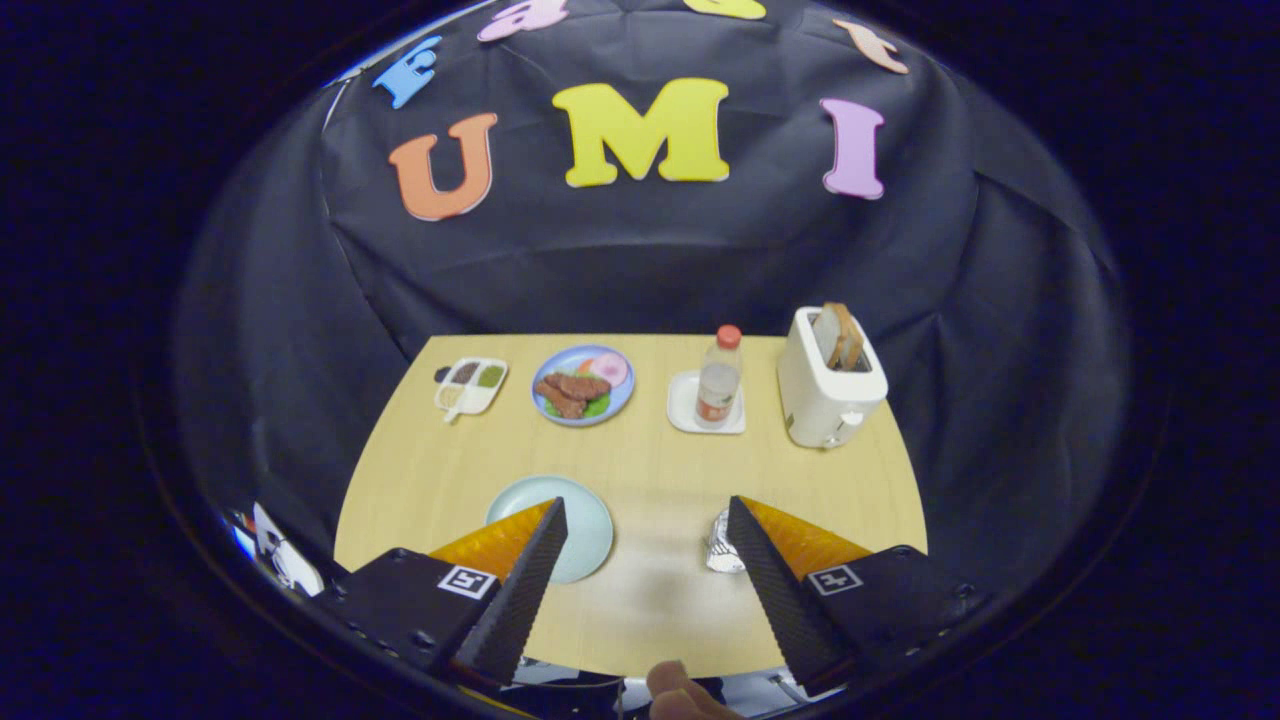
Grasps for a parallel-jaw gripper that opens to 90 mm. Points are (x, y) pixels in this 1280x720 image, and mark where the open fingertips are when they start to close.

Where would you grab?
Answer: [[701, 348], [747, 343]]

